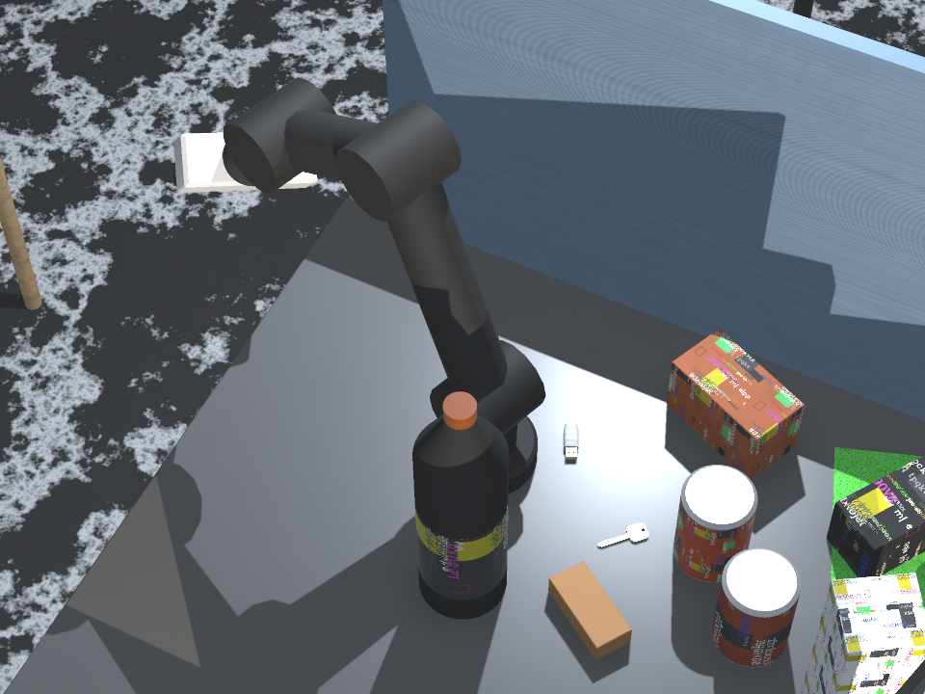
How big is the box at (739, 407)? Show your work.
Actual size ~ 14.8 cm
Edge pixels: (682, 354), (786, 452)
Apparent size = sqrt((786 - 682)**2 + (452 - 354)**2) = 143 px
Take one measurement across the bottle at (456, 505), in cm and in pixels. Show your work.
Actual size ~ 8.5 cm
Edge pixels: (415, 505), (508, 505)
Apparent size = 508 - 415 = 93 px
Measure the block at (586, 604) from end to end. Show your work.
Actual size ~ 9.2 cm
Edge pixels: (564, 572), (616, 648)
Apparent size = sqrt((616 - 564)**2 + (648 - 572)**2) = 92 px
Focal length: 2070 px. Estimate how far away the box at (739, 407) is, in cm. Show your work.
Distance from the camera = focal length * actual size / apparent size = 2070 * 14.8 / 143 = 214.2 cm
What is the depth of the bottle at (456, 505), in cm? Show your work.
Distance from the camera = focal length * actual size / apparent size = 2070 * 8.5 / 93 = 189.2 cm
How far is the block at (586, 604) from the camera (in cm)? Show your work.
Distance from the camera = focal length * actual size / apparent size = 2070 * 9.2 / 92 = 207.0 cm
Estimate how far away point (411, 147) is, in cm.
186.5
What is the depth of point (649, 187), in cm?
229.5
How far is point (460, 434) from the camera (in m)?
1.821
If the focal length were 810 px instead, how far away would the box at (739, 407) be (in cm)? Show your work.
Distance from the camera = focal length * actual size / apparent size = 810 * 14.8 / 143 = 83.8 cm
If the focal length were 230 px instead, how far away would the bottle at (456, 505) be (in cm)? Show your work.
Distance from the camera = focal length * actual size / apparent size = 230 * 8.5 / 93 = 21.0 cm
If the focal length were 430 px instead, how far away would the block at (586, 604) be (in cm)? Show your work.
Distance from the camera = focal length * actual size / apparent size = 430 * 9.2 / 92 = 43.0 cm
